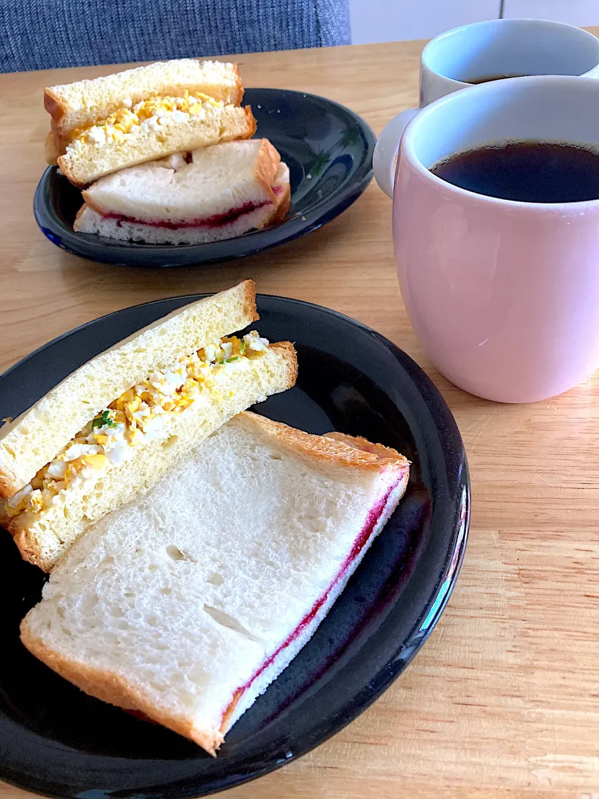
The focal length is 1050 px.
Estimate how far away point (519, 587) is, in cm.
33.1
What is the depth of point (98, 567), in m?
0.329
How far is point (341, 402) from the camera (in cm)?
37.9
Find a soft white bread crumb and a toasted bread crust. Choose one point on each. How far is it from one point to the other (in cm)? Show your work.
Soft white bread crumb: at (213, 573), depth ≈ 32.2 cm
Toasted bread crust: at (115, 691), depth ≈ 29.6 cm
Gap across the image ≈ 3.8 cm
Depth gap = 32.2 - 29.6 = 2.6 cm
Total distance = sqrt(gap across the image^2 + depth gap^2) = sqrt(3.8^2 + 2.6^2) = 4.6 cm
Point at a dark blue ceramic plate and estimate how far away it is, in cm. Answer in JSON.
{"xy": [299, 144], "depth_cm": 54.6}
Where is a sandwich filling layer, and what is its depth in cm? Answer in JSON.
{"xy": [137, 419], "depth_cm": 36.6}
